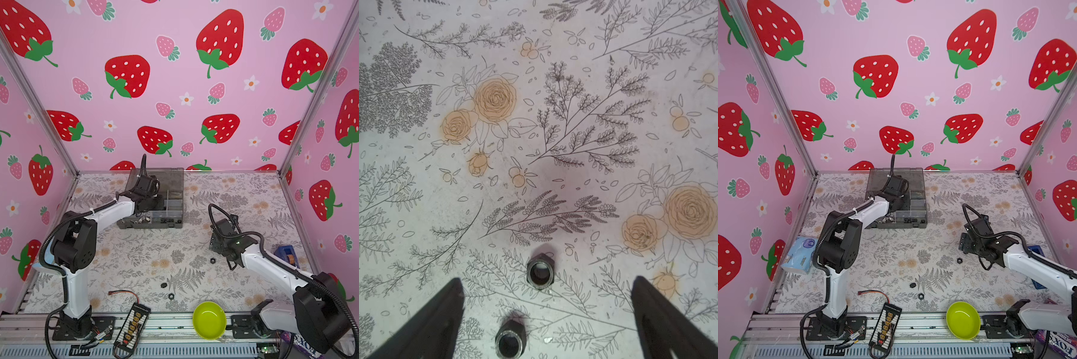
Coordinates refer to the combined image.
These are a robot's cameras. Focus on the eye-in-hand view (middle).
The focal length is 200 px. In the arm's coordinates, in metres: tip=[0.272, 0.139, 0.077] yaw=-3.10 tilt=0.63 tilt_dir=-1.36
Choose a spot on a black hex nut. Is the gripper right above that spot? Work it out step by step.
Black hex nut: at (540, 275)
Spot straight below the gripper: (556, 255)
Error right in the picture ~ -0.013 m
Error up in the picture ~ -0.014 m
Picture right, in the arm's axes = (cos(yaw), sin(yaw)) = (cos(-3.10), sin(-3.10)) = (-0.999, -0.042)
Picture up, in the arm's axes = (-sin(yaw), cos(yaw)) = (0.042, -0.999)
Move = error right * picture right + error up * picture up = -0.013 * (-0.999, -0.042) + (-0.014) * (0.042, -0.999) = (0.012, 0.015) m
Target = tip + move = (0.272, 0.139) + (0.012, 0.015) = (0.284, 0.154) m
Distance to move = sqrt(0.012**2 + 0.015**2) = 0.019 m
Lined up (within 0.02 m)? 0.019 < 0.02, so yes
